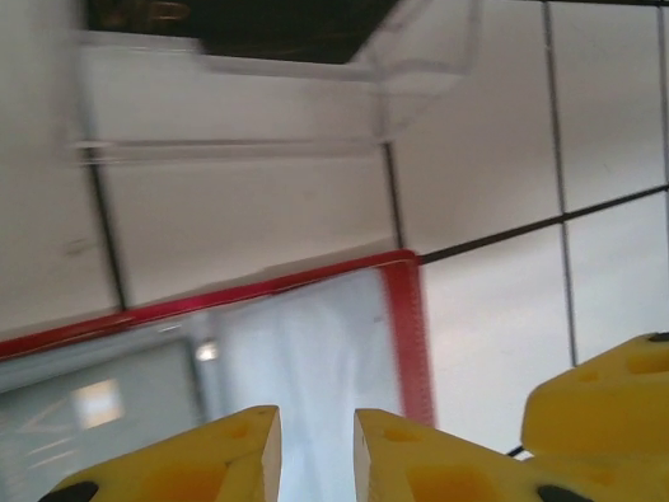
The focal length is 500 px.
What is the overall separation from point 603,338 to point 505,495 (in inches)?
9.40

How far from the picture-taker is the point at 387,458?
0.07 meters

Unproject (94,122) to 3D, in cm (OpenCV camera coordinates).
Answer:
(-6.3, -3.4, 12.9)

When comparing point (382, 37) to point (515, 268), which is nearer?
point (382, 37)

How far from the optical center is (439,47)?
0.19 m

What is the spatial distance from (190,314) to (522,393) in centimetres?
16.3

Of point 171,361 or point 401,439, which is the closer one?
point 401,439

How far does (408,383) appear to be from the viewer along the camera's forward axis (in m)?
0.19

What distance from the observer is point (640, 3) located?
268mm

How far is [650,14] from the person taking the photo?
0.27 metres

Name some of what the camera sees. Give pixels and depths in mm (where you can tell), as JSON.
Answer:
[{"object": "card holder", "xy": [313, 360], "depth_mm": 172}, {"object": "clear box", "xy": [262, 93]}]

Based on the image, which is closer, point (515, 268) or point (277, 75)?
point (277, 75)

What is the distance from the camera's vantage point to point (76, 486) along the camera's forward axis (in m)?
0.06

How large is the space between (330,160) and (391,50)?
48 mm

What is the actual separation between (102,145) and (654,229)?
29.0 cm

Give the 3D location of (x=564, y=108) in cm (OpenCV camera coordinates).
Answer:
(10.7, -6.7, 23.9)

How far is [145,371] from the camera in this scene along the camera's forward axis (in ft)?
0.46

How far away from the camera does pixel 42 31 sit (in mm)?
122
